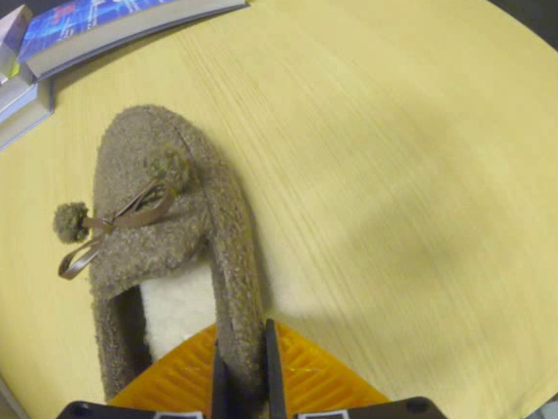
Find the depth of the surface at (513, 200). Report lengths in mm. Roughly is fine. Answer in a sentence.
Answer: The camera is 216 mm from the surface at (513, 200).
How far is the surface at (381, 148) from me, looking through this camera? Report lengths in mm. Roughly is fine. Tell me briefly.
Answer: About 239 mm from the camera.
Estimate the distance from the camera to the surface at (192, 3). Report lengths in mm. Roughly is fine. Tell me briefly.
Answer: Estimated at 292 mm.
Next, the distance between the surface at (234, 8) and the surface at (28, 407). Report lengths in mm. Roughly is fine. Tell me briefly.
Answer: About 555 mm apart.
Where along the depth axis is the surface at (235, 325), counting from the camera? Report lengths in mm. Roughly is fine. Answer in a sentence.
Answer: The surface at (235, 325) sits about 126 mm away.
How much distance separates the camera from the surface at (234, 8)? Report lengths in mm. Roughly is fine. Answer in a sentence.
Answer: I'd say 322 mm.
